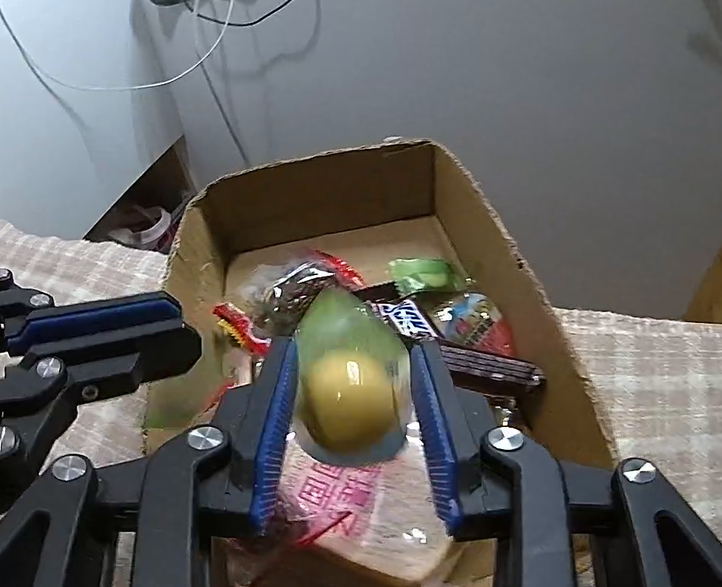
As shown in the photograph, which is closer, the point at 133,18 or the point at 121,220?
the point at 133,18

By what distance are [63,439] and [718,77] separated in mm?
746

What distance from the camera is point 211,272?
275 millimetres

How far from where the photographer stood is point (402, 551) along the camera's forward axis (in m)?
0.145

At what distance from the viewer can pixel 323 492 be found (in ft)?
0.535

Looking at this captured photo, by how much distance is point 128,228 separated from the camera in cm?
77.9

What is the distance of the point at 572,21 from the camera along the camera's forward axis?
42.1cm

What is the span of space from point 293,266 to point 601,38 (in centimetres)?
46.5

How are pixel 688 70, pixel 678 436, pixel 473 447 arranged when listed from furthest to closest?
pixel 688 70 → pixel 678 436 → pixel 473 447

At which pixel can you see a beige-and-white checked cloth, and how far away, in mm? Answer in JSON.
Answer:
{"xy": [708, 399], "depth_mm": 193}

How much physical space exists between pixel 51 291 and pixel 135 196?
1.813ft

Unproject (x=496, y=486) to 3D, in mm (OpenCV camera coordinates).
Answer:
(25, 36, 76)

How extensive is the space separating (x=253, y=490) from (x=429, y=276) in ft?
0.655

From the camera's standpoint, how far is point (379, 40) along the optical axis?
521mm

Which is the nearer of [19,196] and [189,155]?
[19,196]

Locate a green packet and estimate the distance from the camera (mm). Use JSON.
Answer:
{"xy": [424, 275], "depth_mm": 259}

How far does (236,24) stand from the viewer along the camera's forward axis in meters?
0.534

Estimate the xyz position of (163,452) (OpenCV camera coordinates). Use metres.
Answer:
(-0.036, 0.031, 0.076)

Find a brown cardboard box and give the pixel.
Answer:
[524, 257]

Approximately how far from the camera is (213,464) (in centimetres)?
7.7
